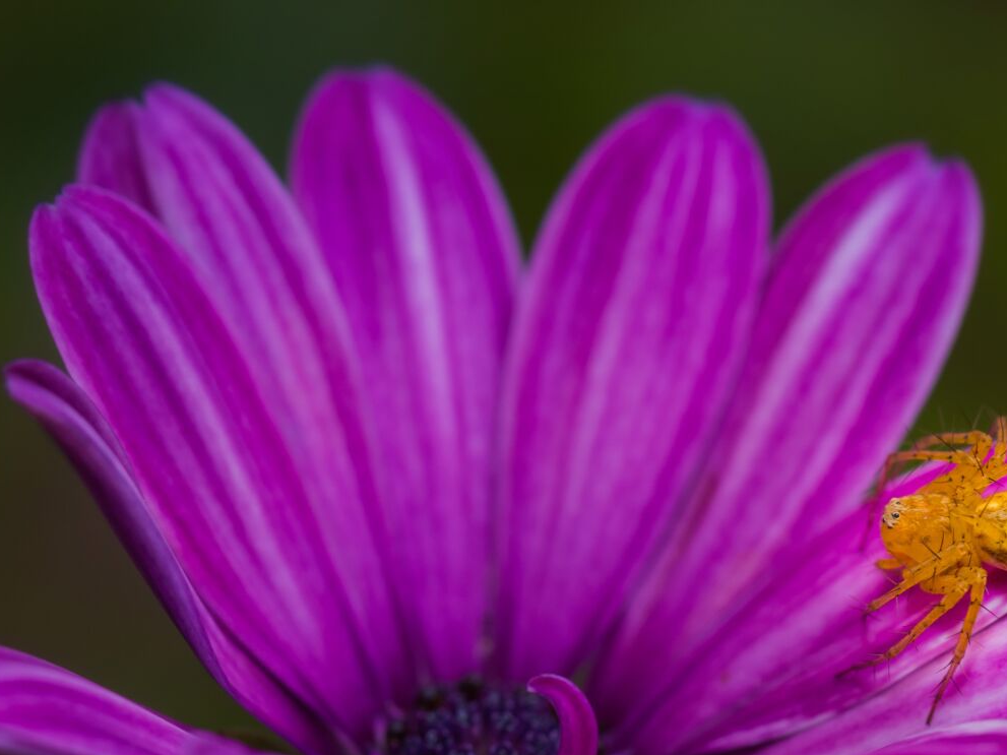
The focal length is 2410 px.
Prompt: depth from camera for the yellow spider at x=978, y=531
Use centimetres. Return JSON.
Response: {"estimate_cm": 9}

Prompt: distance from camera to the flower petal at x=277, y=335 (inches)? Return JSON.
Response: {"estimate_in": 4}

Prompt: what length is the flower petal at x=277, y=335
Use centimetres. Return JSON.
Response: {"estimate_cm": 3}

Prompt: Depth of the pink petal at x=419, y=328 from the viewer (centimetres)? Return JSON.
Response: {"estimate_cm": 11}

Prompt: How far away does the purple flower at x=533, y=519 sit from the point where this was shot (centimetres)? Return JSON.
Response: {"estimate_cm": 11}

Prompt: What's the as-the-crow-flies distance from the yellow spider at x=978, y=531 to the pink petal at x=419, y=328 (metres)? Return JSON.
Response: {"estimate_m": 0.03}

